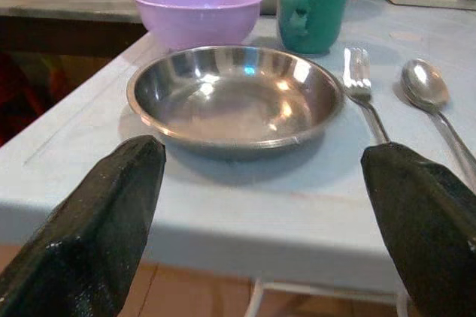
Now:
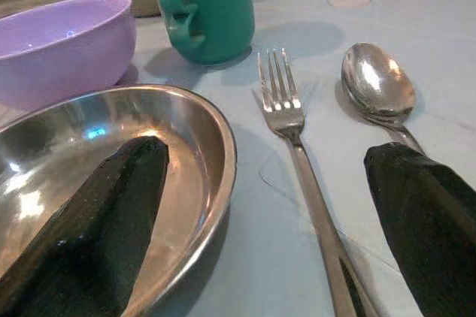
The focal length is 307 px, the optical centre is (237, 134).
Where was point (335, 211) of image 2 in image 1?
[391, 140]
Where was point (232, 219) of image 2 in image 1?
[327, 132]
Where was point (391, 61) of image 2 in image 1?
[437, 73]
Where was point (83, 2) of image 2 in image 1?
out of view
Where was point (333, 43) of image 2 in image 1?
[392, 60]
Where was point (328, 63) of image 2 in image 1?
[388, 71]
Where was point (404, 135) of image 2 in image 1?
[437, 117]
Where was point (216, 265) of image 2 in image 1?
[319, 148]
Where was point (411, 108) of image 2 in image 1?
[445, 103]
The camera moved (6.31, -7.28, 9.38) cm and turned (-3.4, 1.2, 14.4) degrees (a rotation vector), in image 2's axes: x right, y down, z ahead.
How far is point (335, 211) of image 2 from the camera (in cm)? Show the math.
Same point in image 1: (391, 140)
Lens distortion: small
Without the rotation = (391, 140) rotated by (3.4, -1.2, -14.4) degrees = (378, 85)
Shift in y = 85 − 211 = -126 px
Pixels from centre = 85 − 134 = -49 px
Depth = (focal length × move down − pixels from centre × move ahead) ÷ shift = (307 × (-7.28) − (-49) × 9.38) ÷ (-126) = (-2234.96 − (-459.62)) ÷ (-126) = -1775.34 ÷ (-126) = 14.1 cm
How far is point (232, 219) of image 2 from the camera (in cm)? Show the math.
Same point in image 1: (327, 132)
Lens distortion: small
Without the rotation = (327, 132) rotated by (3.4, -1.2, -14.4) degrees = (315, 92)
Shift in y = 92 − 219 = -127 px
Pixels from centre = 92 − 134 = -42 px
Depth = (focal length × move down − pixels from centre × move ahead) ÷ shift = (307 × (-7.28) − (-42) × 9.38) ÷ (-127) = (-2234.96 − (-393.96)) ÷ (-127) = -1841 ÷ (-127) = 14.5 cm
